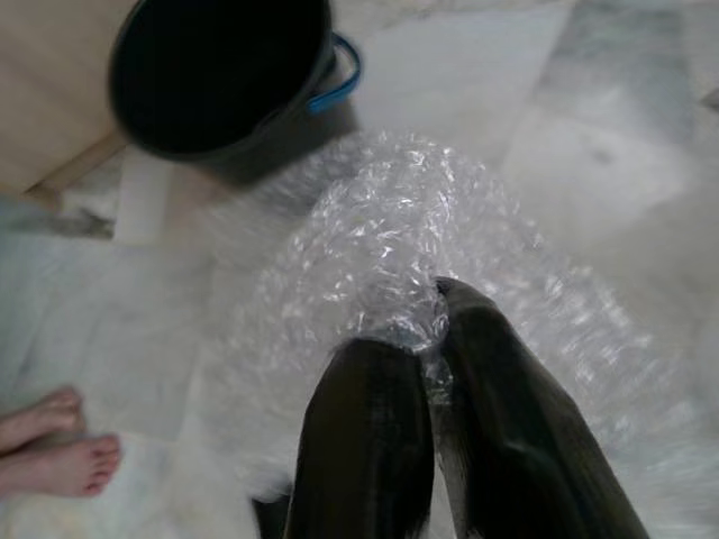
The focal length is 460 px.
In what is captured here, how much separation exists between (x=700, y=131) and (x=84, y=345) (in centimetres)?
104.9

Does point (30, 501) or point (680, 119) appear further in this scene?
point (30, 501)

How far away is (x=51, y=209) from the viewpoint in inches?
35.48

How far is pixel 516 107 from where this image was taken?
0.702 metres

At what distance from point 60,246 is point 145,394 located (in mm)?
364

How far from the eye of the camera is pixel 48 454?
0.757 meters

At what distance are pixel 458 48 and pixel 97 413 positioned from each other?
2.900ft

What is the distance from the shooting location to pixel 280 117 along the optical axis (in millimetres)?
454

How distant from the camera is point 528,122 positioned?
0.689 metres

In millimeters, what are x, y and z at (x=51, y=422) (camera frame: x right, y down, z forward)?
(-527, 264, 773)

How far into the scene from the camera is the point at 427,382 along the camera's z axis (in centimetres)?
7.0

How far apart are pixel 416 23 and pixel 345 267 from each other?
0.823 metres

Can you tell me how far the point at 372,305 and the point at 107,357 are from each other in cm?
88.1

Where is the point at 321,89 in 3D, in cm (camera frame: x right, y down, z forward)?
(-4.4, -19.5, 50.0)

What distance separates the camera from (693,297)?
0.576 meters

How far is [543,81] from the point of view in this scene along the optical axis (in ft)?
2.295

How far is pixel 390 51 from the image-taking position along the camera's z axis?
797mm

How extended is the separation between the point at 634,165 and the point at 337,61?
431 millimetres

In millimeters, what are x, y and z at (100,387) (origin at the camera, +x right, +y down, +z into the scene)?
(-464, 215, 809)

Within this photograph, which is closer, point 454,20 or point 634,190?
point 634,190

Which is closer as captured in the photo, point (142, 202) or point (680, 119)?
point (680, 119)
